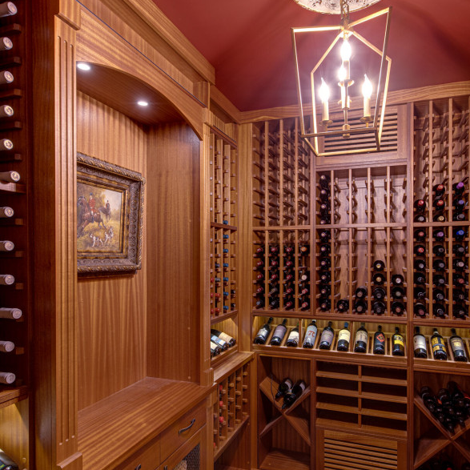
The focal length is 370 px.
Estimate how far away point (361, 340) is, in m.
2.68
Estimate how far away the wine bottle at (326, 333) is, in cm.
277.1
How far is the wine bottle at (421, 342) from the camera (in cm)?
260.0
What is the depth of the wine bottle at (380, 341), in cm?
265.8
